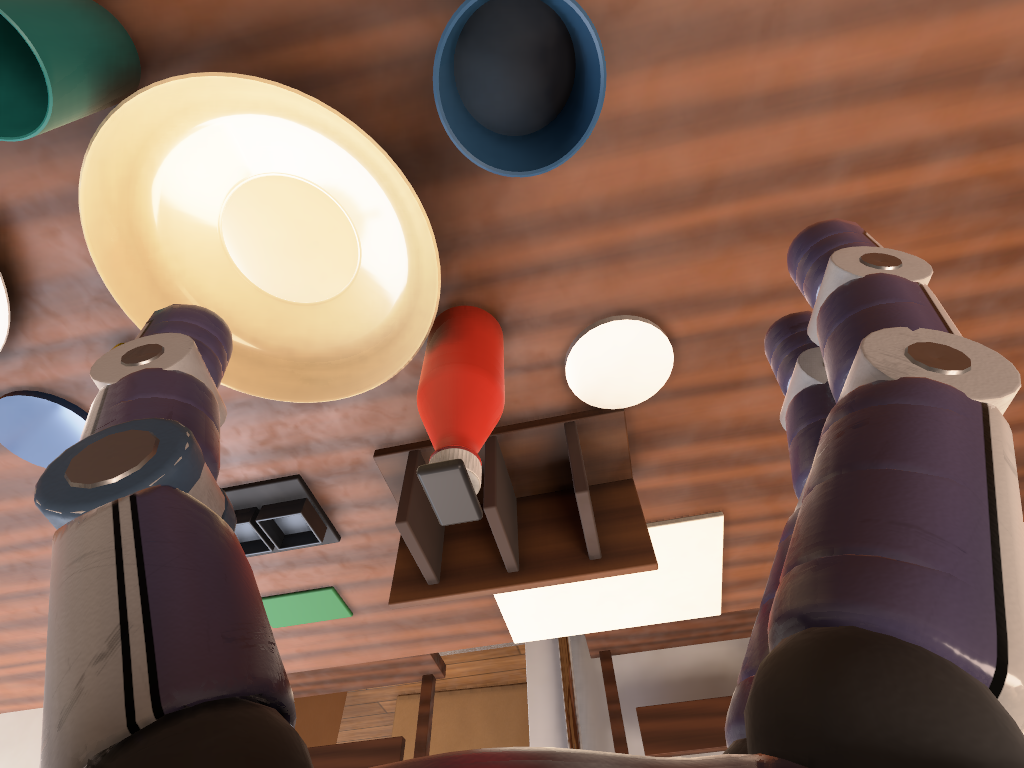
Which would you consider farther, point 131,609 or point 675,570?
point 675,570

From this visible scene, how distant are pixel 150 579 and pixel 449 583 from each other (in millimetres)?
481

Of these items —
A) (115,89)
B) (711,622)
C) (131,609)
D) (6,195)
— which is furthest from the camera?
(711,622)

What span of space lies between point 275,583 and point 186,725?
0.728 meters

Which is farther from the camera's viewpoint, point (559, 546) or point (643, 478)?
point (643, 478)

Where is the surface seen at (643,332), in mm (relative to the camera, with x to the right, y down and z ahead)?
(116, -46, 462)

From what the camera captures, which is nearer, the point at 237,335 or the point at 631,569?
the point at 237,335

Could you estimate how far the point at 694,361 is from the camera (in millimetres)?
492

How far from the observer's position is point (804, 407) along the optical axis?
0.103 metres

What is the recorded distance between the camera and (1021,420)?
546 millimetres

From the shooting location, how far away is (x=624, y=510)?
0.532 meters

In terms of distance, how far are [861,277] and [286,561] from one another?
70.2cm

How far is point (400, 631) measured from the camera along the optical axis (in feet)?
2.486

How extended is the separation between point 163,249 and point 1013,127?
2.073ft

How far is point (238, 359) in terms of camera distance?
1.434 feet

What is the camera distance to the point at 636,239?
0.420m

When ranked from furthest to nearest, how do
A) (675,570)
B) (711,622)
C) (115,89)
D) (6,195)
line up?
(711,622)
(675,570)
(6,195)
(115,89)

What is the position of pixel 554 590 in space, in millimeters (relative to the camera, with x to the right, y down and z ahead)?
(56, 273, 693)

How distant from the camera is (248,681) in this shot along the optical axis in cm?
5.4

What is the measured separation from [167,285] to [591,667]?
1.433 metres

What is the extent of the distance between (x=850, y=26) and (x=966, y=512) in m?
0.419

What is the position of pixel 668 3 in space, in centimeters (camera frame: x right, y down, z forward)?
(9.9, -24.0, 33.0)

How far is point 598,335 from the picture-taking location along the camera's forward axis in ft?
1.519
